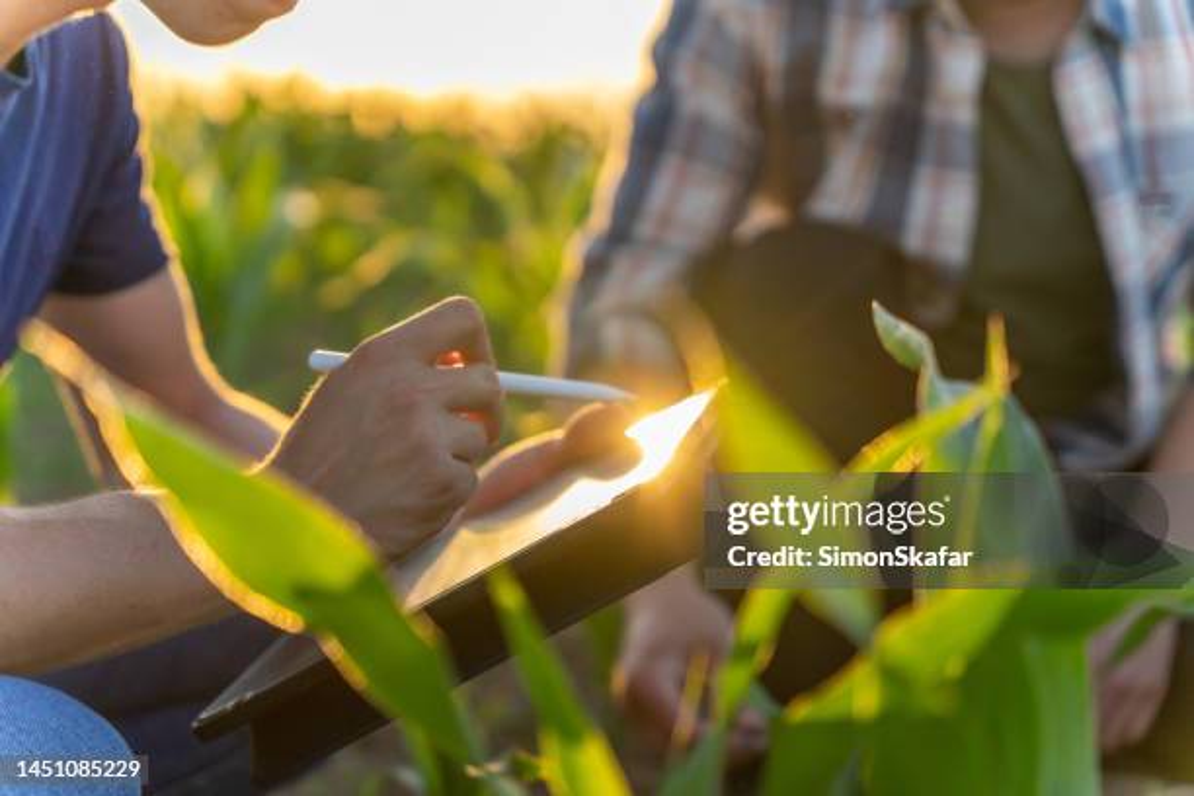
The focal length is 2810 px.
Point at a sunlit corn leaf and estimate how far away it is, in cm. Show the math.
Location: (279, 555)
Edges: (30, 336), (478, 750)
Span in pixels = √((478 - 30)² + (750 - 336)²) = 610 px
True span ≈ 21.5 cm
Distance = focal length · true span / span in pixels = 2810 · 21.5 / 610 = 99.0 cm
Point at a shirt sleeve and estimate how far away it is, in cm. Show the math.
Location: (116, 194)
Edges: (112, 291), (119, 30)
Span in pixels = √((119 - 112)² + (291 - 30)²) = 261 px
True span ≈ 15.6 cm
Distance = focal length · true span / span in pixels = 2810 · 15.6 / 261 = 168.0 cm
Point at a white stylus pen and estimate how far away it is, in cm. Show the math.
Location: (510, 381)
Edges: (307, 358), (631, 397)
Span in pixels = √((631 - 307)² + (397 - 358)²) = 326 px
True span ≈ 15.9 cm
Distance = focal length · true span / span in pixels = 2810 · 15.9 / 326 = 137.1 cm
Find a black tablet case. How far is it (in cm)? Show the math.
Location: (449, 586)
Edges: (203, 738), (707, 449)
Span in pixels = √((707 - 203)² + (738 - 449)²) = 581 px
True span ≈ 25.2 cm
Distance = focal length · true span / span in pixels = 2810 · 25.2 / 581 = 121.9 cm
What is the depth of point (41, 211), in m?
1.548
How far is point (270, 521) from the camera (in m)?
0.960
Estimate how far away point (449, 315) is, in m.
1.252
